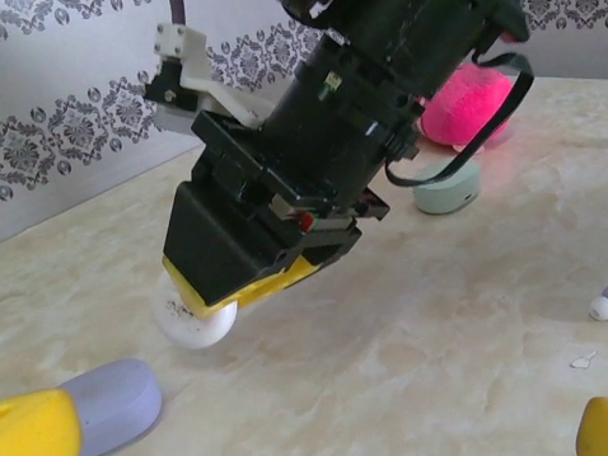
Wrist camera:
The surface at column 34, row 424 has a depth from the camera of 3.2 in.
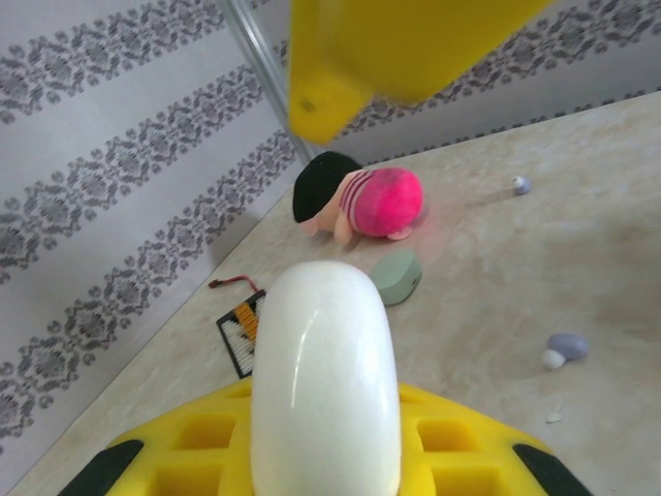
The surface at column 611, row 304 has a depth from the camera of 10.7 in.
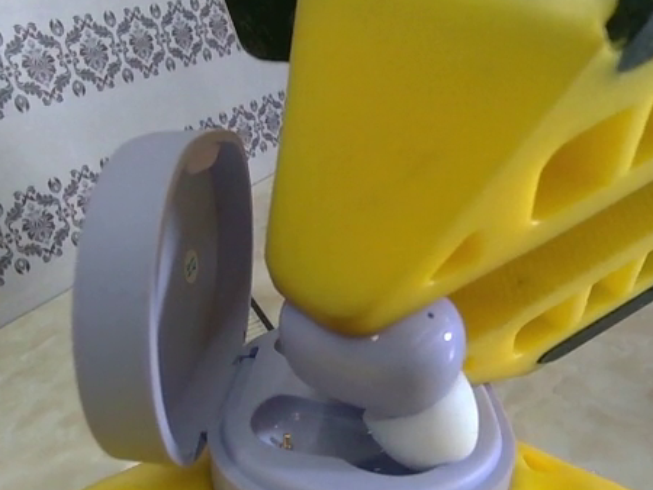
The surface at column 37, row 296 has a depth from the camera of 21.5 in.
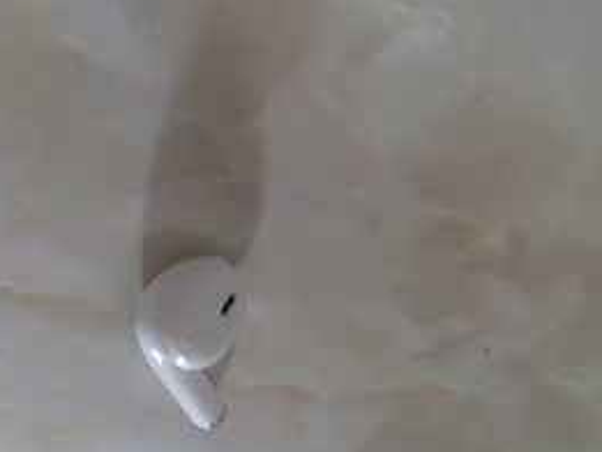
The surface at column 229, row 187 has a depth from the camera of 5.1 in.
